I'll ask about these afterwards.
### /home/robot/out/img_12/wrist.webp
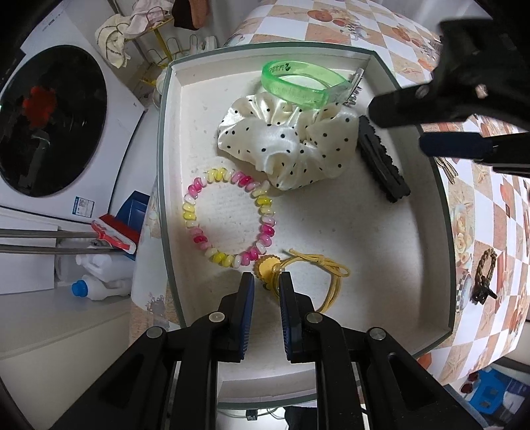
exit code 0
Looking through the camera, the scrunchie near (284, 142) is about 110 mm away.
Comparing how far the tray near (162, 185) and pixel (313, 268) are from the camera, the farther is pixel (313, 268).
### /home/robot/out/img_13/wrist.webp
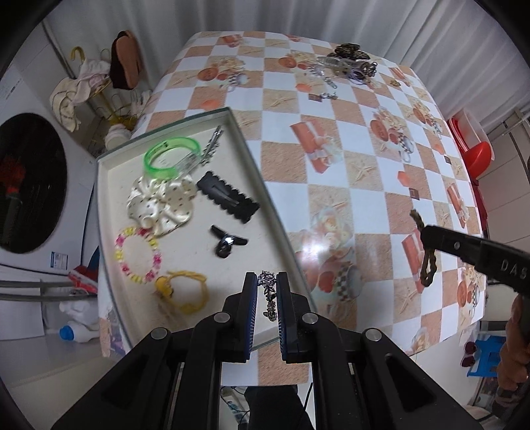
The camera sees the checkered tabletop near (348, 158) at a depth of 284 mm.
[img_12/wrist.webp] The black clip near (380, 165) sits 145 mm from the camera.
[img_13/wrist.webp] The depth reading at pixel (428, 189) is 291 mm.
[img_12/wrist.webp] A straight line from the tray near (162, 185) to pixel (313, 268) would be 119 mm long.
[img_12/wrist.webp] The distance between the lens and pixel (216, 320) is 75 mm.
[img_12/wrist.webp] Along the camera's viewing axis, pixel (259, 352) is 137 mm out.
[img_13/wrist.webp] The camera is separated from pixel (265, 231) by 239 mm.
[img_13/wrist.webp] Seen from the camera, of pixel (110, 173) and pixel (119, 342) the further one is pixel (110, 173).
